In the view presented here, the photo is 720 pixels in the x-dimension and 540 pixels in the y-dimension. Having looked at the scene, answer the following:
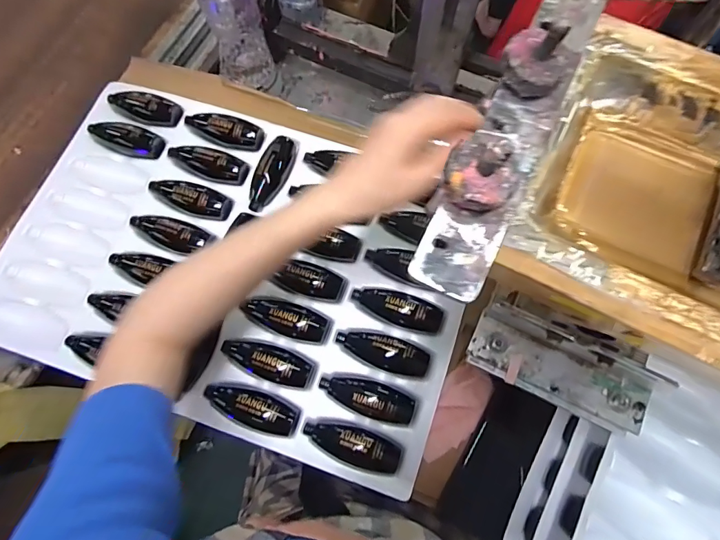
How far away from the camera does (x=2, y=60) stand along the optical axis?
2.382 feet

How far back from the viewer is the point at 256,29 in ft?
1.75

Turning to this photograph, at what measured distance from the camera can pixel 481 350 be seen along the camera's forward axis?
34.3cm

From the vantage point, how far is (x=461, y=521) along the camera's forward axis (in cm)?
60.3

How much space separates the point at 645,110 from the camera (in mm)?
237

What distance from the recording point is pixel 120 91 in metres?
0.59

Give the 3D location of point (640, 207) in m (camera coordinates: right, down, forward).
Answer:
(0.150, -0.033, 0.229)

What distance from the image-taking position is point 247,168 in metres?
0.54

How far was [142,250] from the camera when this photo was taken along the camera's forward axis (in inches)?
21.34

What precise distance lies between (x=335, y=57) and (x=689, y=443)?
22.27 inches

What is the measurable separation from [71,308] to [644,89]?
57.8 centimetres

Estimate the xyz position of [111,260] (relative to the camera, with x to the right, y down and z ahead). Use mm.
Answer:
(-299, -12, 514)

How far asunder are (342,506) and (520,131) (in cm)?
44.6

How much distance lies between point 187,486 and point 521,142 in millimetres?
1408

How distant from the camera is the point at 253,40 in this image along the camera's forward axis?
1.756 ft

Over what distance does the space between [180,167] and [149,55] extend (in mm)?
270

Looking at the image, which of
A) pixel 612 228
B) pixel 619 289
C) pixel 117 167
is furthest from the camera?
pixel 117 167

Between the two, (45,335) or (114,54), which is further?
(114,54)

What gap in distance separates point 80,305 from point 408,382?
38.6cm

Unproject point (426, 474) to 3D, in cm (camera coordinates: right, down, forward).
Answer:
(7.1, 21.8, 45.6)

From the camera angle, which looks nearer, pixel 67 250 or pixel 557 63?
pixel 557 63

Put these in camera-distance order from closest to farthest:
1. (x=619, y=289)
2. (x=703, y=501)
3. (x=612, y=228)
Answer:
(x=619, y=289) < (x=612, y=228) < (x=703, y=501)

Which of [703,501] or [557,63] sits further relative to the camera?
[703,501]
